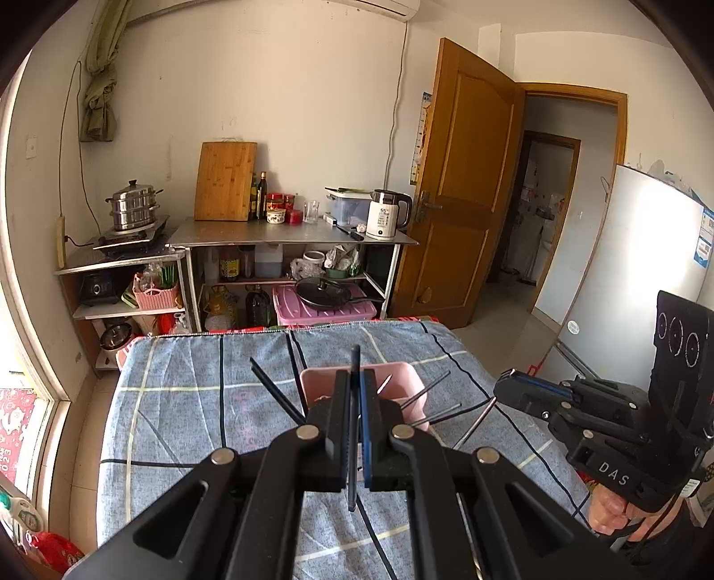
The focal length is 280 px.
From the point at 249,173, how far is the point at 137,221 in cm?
63.2

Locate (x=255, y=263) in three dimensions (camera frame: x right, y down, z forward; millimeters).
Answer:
(-543, -244, 1456)

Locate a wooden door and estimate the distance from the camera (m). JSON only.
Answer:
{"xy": [460, 187], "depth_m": 1.437}

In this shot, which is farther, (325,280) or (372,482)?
(325,280)

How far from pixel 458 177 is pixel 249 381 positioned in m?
1.52

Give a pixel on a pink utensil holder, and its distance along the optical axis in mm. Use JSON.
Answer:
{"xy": [397, 379], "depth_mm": 366}

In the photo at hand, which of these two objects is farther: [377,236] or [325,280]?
[325,280]

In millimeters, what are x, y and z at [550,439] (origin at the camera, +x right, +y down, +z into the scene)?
(396, 267, 396)

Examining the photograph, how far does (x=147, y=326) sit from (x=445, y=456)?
166.0cm

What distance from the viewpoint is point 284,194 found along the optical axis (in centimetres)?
144.7

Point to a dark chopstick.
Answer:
[355,362]

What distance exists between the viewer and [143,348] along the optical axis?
1.497 feet

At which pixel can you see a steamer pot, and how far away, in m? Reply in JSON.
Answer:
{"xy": [134, 205], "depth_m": 0.877}

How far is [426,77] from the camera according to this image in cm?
130.3

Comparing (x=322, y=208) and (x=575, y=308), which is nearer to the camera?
(x=575, y=308)

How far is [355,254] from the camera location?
1.65 meters

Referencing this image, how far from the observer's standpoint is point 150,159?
3.364 ft

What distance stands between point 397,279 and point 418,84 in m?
1.33

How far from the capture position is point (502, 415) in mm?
454

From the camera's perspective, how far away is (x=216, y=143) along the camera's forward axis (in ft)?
3.73

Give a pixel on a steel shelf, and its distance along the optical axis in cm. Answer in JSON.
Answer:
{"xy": [290, 238], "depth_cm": 118.5}

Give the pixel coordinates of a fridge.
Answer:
[634,276]

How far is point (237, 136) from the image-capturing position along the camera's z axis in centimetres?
118.2
